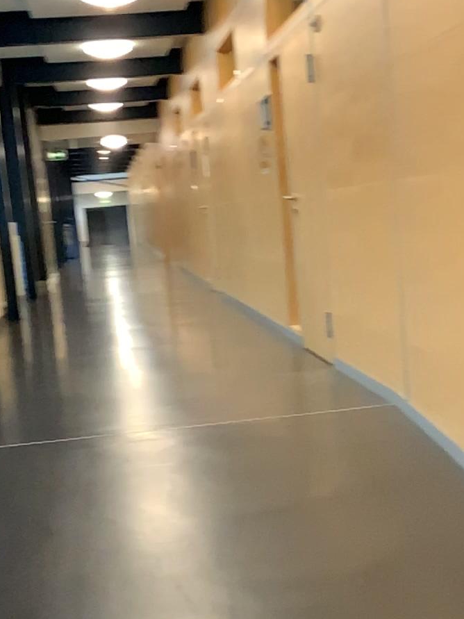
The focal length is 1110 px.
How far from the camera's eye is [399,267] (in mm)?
4716

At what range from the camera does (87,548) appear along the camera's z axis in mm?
3774

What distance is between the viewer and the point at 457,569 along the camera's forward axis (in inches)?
135

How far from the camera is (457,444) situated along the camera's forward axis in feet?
13.9

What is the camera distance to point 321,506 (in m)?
4.07

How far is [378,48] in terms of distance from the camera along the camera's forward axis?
4.90 metres
